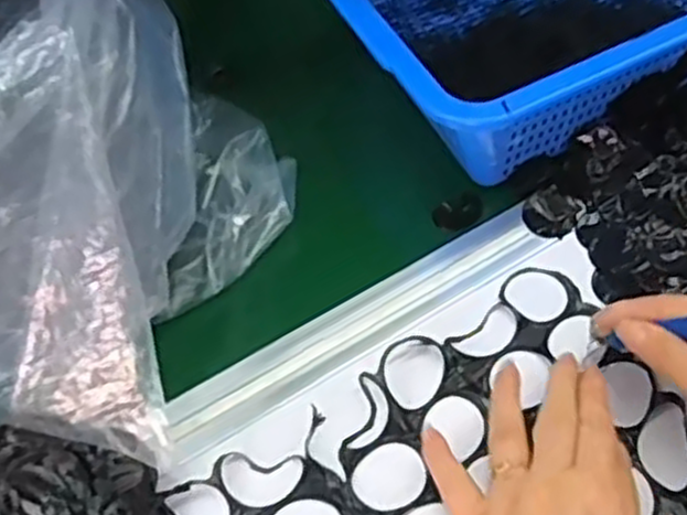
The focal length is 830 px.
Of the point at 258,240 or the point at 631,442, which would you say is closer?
the point at 631,442

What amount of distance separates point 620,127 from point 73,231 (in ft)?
1.138

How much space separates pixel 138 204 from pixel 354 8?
175mm

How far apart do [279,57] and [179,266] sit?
1.075ft

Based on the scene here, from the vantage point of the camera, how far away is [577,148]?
54.9cm

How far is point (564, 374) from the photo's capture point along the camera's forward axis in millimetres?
440

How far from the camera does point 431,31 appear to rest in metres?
0.650

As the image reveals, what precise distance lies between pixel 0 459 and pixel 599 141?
0.385 metres

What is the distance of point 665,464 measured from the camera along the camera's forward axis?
43.4 centimetres

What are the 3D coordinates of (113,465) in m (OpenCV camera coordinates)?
(-0.109, 0.102, 0.456)

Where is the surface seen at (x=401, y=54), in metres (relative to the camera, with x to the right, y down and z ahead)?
(0.036, -0.120, 0.482)

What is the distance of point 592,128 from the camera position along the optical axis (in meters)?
0.534

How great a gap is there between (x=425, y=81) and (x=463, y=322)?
146 millimetres

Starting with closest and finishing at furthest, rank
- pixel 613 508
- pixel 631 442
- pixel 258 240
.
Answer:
pixel 613 508
pixel 631 442
pixel 258 240

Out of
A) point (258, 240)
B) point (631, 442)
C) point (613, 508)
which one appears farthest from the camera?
point (258, 240)

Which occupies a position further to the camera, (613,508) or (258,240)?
(258,240)

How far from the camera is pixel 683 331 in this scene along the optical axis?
1.323ft

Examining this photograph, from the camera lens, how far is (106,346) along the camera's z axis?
44.8 cm

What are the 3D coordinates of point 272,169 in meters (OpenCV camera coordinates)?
(-0.043, -0.060, 0.574)

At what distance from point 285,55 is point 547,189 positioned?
1.174 ft

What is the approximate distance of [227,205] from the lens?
0.565 meters

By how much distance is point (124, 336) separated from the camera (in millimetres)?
443
